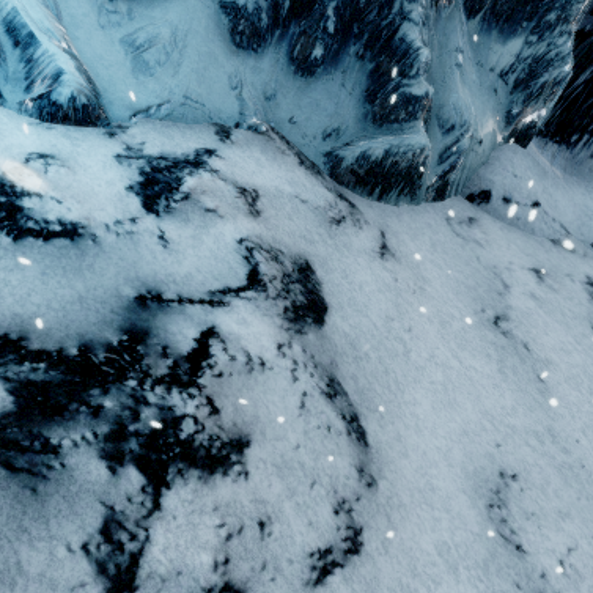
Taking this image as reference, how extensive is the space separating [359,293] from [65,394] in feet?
11.3

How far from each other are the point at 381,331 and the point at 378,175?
2.70 m

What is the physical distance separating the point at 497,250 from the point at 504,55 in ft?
10.8

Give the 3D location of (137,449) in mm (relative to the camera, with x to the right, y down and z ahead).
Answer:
(-1044, 1003, 3094)

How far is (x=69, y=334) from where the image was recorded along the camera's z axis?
3608 mm

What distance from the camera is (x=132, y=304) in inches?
158

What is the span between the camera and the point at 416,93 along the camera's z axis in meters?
7.45

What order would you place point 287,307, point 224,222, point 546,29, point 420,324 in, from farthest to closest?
point 546,29 > point 420,324 > point 224,222 > point 287,307

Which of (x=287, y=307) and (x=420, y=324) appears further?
(x=420, y=324)

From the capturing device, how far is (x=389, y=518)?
3.89 meters

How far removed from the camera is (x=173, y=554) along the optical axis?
110 inches

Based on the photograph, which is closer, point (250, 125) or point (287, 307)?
point (287, 307)

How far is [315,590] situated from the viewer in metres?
3.14

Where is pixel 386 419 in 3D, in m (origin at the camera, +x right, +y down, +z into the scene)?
(0.81, 1.15, 4.65)

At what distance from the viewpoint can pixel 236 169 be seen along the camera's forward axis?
5.99 metres

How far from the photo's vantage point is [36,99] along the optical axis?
5150 millimetres

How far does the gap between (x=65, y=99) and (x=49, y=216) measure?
160 cm

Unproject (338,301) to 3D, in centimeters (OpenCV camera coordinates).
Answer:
(42, 8, 542)

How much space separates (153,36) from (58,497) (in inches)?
225

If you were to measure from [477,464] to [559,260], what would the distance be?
17.1ft

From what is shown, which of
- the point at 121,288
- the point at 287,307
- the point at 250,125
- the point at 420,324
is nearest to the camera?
the point at 121,288

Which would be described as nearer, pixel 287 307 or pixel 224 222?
pixel 287 307

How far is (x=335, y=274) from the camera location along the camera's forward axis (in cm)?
572
